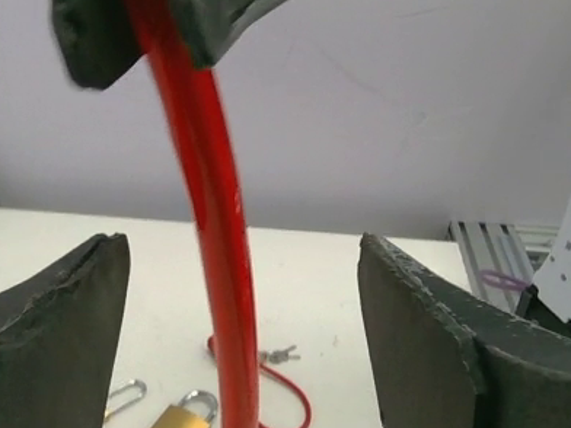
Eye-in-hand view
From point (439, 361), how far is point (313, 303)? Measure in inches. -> I get 24.3 in.
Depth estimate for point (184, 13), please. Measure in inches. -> The camera is 3.4 in from point (184, 13).
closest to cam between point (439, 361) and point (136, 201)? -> I'd say point (439, 361).
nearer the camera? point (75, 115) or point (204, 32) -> point (204, 32)
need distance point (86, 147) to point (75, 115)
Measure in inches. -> Somewhere around 2.0 in.
